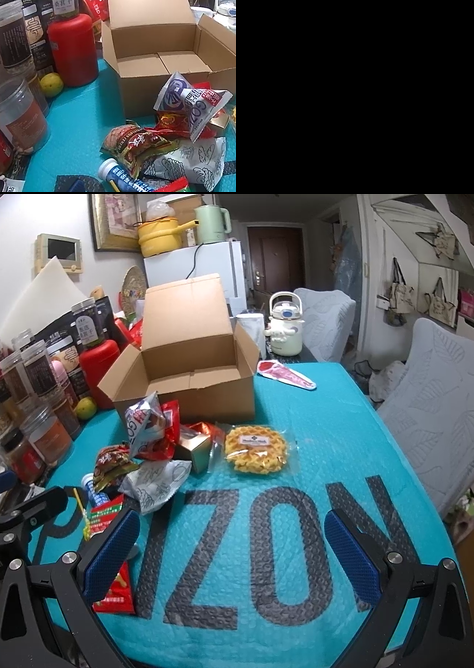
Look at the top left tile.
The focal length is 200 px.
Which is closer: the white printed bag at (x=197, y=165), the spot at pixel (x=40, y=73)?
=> The white printed bag at (x=197, y=165)
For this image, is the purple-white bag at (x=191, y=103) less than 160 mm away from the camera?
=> No
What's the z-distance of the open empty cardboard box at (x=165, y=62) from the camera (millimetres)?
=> About 495 mm
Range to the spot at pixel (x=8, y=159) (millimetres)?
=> About 297 mm
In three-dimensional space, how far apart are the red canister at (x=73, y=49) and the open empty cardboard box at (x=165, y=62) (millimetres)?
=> About 234 mm
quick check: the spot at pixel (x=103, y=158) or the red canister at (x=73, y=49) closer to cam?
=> The spot at pixel (x=103, y=158)
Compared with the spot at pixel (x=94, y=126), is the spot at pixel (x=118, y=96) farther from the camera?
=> Yes
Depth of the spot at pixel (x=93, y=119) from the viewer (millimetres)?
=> About 365 mm
